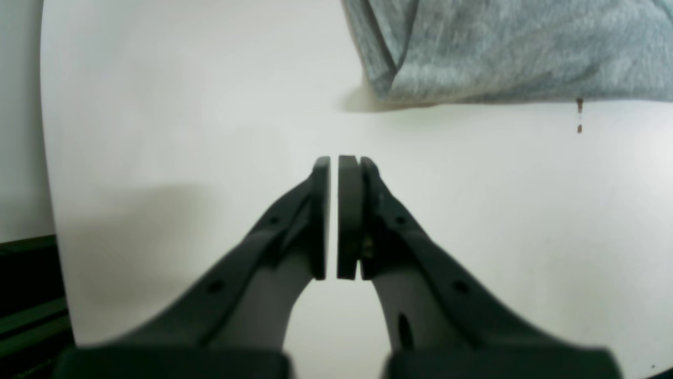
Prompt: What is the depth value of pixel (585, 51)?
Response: 7.1 inches

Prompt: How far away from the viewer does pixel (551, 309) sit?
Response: 7.6 inches

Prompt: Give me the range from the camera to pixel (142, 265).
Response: 10.3 inches

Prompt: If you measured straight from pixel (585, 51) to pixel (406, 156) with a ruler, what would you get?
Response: 5.1 inches

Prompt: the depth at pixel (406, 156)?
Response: 8.2 inches

